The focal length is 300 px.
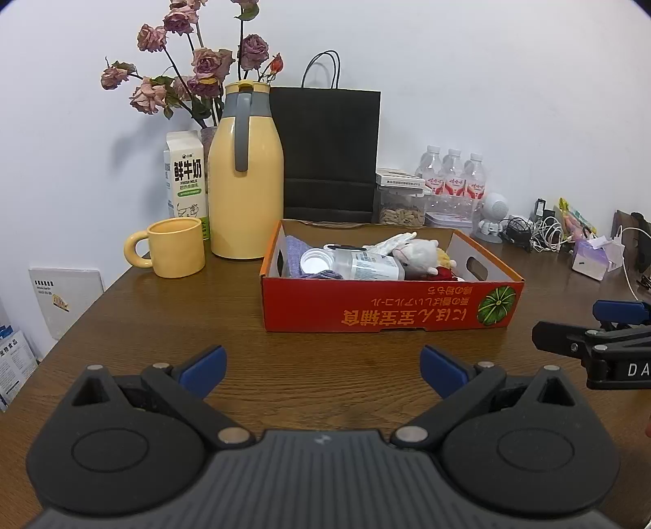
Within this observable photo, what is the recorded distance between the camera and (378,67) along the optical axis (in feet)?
1.995

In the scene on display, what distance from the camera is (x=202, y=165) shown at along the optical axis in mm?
549

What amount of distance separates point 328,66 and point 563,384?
75.4cm

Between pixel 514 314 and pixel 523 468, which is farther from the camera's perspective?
pixel 514 314

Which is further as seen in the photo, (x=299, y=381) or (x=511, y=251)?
(x=511, y=251)

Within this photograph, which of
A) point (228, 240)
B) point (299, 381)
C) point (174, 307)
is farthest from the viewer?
point (228, 240)

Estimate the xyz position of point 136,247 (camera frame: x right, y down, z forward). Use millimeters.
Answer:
(-530, -68, 742)

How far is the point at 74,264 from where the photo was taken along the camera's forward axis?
764 millimetres

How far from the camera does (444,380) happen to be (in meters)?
0.111

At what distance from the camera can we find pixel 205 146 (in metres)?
0.550

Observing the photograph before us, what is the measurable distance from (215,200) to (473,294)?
1.391 ft

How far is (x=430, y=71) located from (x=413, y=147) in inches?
8.49

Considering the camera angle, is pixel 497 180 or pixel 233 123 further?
pixel 497 180

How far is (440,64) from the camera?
0.600 m

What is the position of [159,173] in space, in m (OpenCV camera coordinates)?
(-0.429, -0.256, 0.682)

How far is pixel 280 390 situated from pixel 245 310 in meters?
0.146

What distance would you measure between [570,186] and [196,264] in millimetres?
1095

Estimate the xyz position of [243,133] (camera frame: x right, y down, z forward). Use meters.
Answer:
(-0.117, -0.203, 0.403)

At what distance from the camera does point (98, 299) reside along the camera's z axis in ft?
1.195

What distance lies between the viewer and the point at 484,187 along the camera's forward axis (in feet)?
2.259

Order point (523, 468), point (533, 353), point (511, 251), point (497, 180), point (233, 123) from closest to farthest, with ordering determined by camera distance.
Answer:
point (523, 468) < point (533, 353) < point (233, 123) < point (511, 251) < point (497, 180)

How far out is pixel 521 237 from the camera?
2.336 ft

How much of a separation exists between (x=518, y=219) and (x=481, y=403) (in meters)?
0.830
